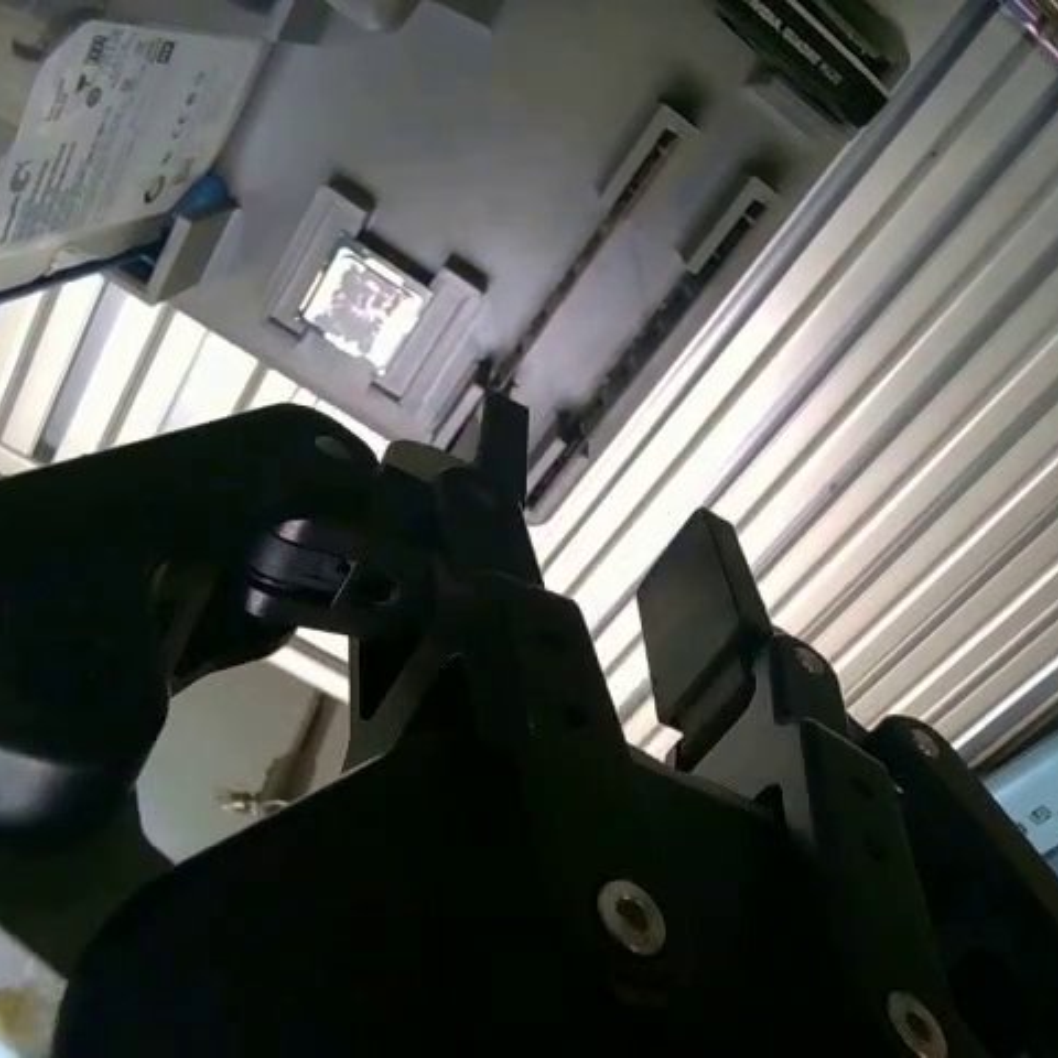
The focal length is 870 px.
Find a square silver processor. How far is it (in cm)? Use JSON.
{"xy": [364, 307], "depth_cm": 30.4}
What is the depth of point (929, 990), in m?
0.07
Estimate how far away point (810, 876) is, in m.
0.08
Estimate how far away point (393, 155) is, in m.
0.29
